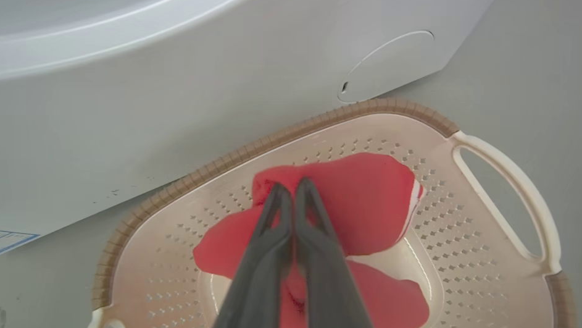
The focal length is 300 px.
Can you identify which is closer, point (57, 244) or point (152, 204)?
point (152, 204)

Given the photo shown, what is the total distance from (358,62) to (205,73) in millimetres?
145

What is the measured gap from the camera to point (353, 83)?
32.2 cm

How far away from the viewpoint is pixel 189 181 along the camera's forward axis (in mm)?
245

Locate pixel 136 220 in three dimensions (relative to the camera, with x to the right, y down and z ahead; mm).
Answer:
(-117, 43, 233)

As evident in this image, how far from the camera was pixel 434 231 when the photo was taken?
31.9 cm

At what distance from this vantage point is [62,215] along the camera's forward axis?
1.121 ft

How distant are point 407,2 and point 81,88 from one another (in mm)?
241

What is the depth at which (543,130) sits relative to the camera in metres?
0.39

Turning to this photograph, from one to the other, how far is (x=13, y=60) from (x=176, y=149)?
15.0 centimetres

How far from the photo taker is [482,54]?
43.9 cm

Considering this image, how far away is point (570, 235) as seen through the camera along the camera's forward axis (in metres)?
0.34

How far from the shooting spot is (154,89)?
0.22 meters

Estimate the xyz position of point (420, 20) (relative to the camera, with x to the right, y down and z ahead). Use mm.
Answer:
(114, -126, 265)

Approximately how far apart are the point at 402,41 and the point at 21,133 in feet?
1.03

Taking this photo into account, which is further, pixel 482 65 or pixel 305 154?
pixel 482 65

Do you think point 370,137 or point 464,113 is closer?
point 370,137

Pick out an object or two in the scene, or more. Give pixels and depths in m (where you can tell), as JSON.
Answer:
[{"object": "cream perforated plastic basket", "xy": [402, 107], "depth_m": 0.245}, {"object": "bright red soft garment", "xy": [363, 203]}]
